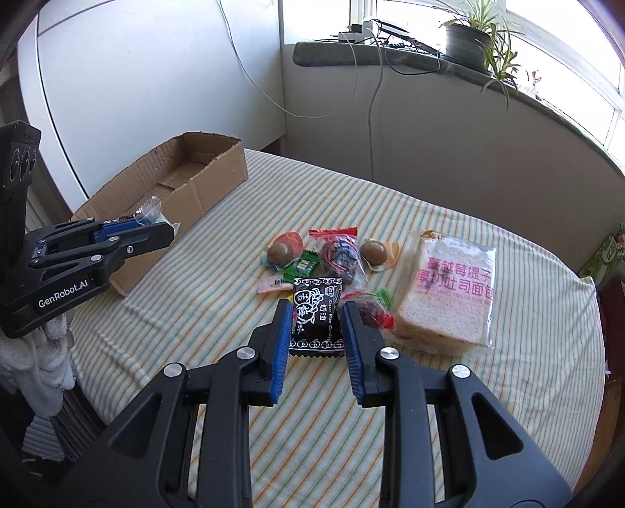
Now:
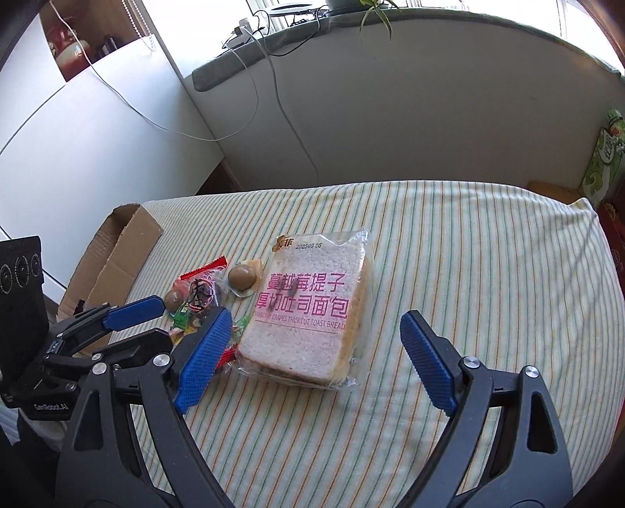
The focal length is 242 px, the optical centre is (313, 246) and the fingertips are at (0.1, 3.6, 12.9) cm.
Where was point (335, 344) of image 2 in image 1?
[479, 320]
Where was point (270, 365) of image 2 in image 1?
[433, 331]
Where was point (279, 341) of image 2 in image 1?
[439, 312]
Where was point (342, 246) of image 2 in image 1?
[486, 253]
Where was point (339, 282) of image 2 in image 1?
[488, 276]
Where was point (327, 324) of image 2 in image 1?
[484, 302]
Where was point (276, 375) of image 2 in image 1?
[427, 342]
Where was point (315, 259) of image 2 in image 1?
[468, 255]
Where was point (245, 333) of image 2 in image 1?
[406, 302]
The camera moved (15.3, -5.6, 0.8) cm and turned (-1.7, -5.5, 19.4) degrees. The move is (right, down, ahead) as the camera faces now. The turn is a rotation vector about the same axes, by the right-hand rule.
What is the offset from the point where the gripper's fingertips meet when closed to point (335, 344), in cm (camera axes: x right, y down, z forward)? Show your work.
In image 1: (479, 320)
Lens distortion: too large to triangulate
Depth ≈ 13.1 cm
Right of the camera ≈ 1.2 cm
Down from the camera ≈ 5.7 cm
Offset = (right, down, depth) − fingertips = (1.2, 5.7, 13.1) − (0.1, 3.6, 12.9) = (1.1, 2.1, 0.2) cm
Between the fingers? no
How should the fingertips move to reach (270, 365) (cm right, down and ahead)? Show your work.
In image 1: (433, 331)
Lens distortion: too large to triangulate
Depth ≈ 14.5 cm
Right of the camera ≈ -2.9 cm
Down from the camera ≈ 7.9 cm
Offset = (right, down, depth) − fingertips = (-2.9, 7.9, 14.5) − (0.1, 3.6, 12.9) = (-3.0, 4.3, 1.6) cm
Between the fingers? no
